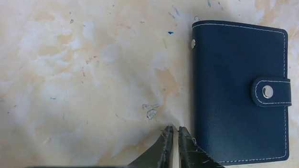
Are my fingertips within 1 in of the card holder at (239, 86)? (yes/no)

No.

